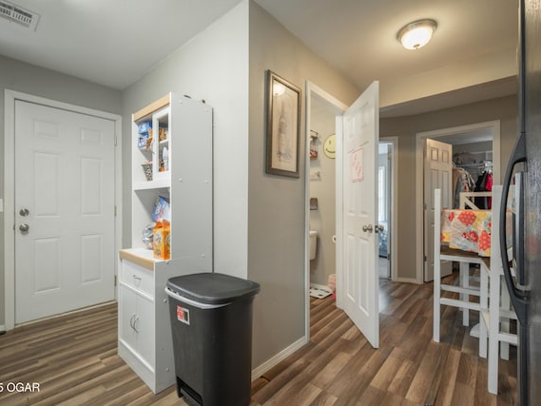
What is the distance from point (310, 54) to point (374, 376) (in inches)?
97.5

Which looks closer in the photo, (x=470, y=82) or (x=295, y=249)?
(x=295, y=249)

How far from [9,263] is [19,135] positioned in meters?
1.19

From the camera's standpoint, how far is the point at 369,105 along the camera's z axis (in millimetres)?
2067

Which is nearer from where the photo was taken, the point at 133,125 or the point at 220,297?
the point at 220,297

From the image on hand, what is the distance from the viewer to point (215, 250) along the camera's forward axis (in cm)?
185

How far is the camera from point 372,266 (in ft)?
6.58

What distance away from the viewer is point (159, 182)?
5.77ft

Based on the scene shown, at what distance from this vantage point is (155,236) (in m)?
1.73

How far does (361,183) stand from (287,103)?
0.94 m

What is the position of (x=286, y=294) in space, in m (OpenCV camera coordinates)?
(0.12, 0.68, 1.95)

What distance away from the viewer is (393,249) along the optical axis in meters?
3.77

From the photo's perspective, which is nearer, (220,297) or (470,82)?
(220,297)

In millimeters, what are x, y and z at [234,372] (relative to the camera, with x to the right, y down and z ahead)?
(-185, 870, 1340)

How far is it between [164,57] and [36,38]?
3.08 feet

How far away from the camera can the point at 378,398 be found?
4.91 ft

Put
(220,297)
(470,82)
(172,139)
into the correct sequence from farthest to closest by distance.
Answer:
(470,82), (172,139), (220,297)

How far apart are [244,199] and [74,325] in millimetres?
2201

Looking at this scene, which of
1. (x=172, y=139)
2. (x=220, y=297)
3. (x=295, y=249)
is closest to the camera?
(x=220, y=297)

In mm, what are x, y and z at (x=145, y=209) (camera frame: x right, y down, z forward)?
(-992, 53, 2084)

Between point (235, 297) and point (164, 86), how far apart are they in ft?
6.75

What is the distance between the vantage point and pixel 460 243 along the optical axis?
202 centimetres

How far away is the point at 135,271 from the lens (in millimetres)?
1769
